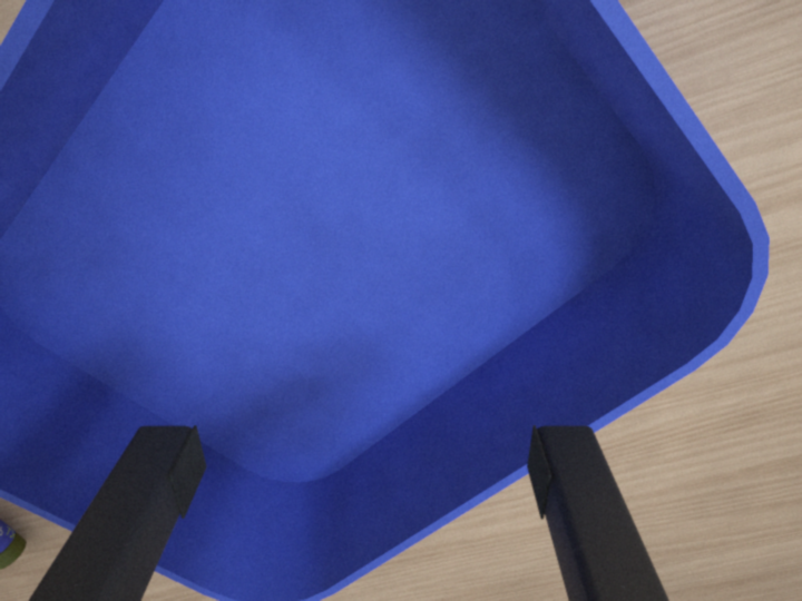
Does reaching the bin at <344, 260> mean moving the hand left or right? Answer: left
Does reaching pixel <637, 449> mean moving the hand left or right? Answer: right
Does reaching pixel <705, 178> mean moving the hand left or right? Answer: right
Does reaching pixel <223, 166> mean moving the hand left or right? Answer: left
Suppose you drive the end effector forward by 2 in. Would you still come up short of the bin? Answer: yes
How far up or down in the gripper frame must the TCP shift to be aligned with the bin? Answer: up 0.2 in
